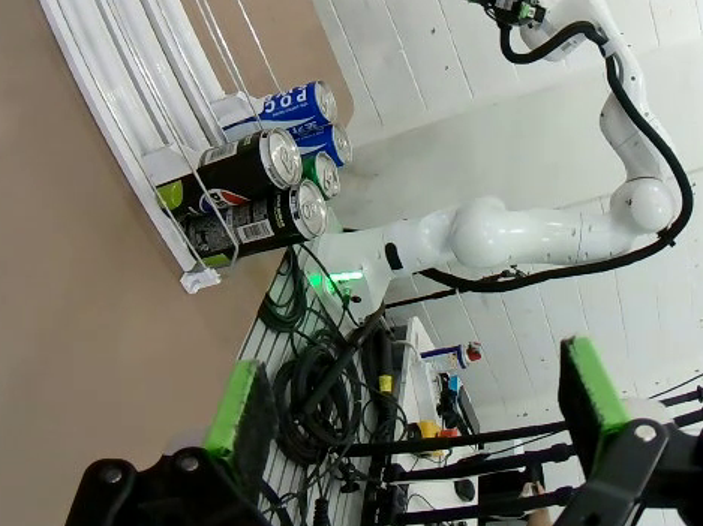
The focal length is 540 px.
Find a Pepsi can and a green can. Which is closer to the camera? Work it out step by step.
Pepsi can: pixel (239, 171), depth ≈ 44.0 cm
Green can: pixel (321, 171), depth ≈ 54.2 cm
Comparison: 44.0 < 54.2
Closer: Pepsi can
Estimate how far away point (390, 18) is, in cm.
194.2
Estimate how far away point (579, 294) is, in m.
2.437
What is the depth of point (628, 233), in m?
0.964
